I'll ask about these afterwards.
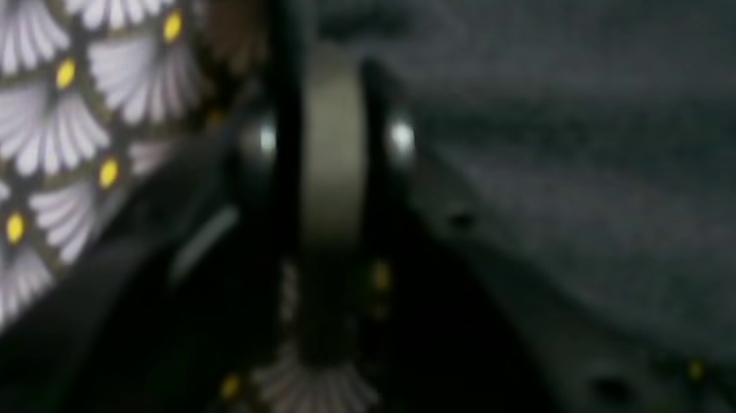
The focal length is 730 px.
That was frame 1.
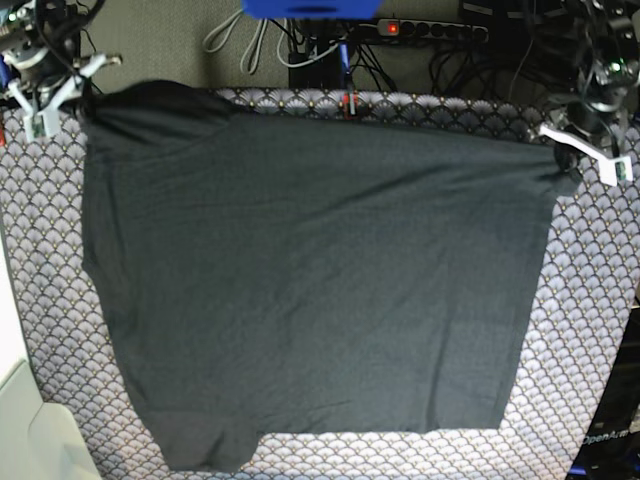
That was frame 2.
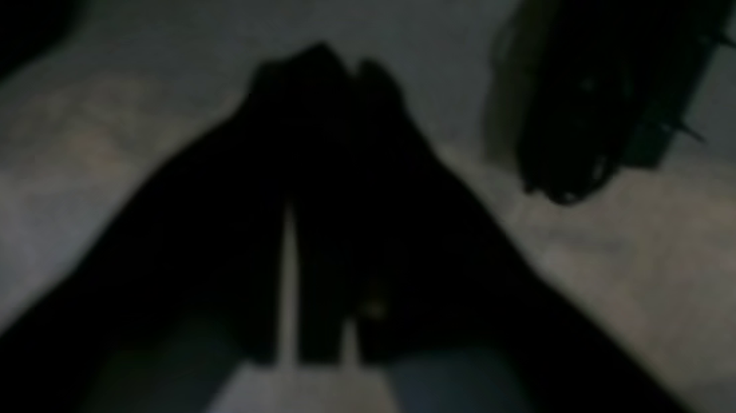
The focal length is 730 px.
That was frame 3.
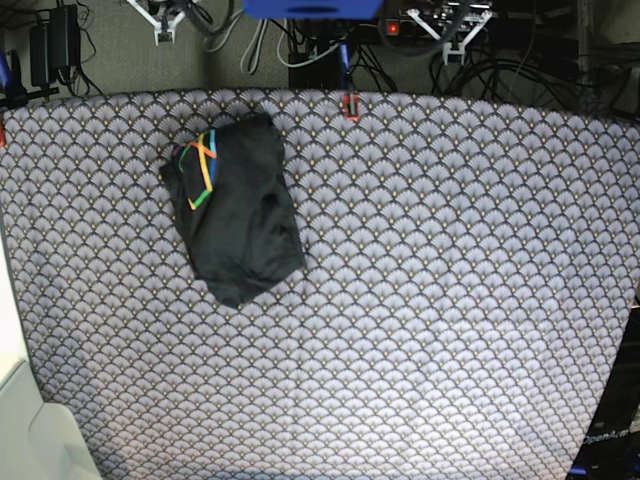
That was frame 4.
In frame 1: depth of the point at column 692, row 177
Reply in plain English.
The depth is 0.198 m.
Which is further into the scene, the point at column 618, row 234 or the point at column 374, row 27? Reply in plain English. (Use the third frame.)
I'd go with the point at column 618, row 234.
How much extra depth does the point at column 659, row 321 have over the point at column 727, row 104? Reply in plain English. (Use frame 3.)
0.151 m more distance.
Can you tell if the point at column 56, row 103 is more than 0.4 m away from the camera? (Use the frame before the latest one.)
yes
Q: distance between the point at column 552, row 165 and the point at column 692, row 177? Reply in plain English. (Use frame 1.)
My estimate is 0.038 m.
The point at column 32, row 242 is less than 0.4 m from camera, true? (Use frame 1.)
yes
